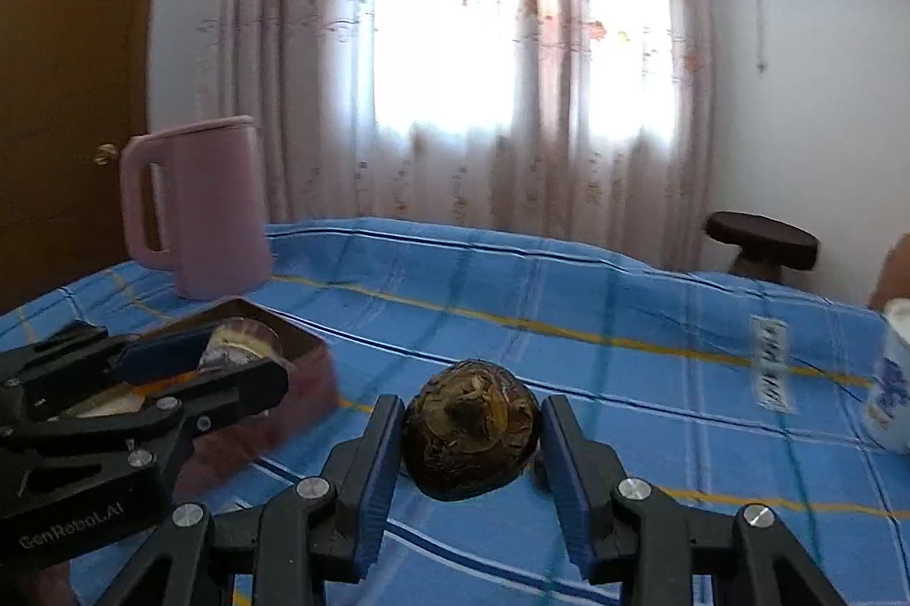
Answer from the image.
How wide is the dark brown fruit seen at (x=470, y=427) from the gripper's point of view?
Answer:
around 4.0 cm
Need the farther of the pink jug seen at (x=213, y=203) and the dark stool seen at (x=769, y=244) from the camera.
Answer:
the dark stool
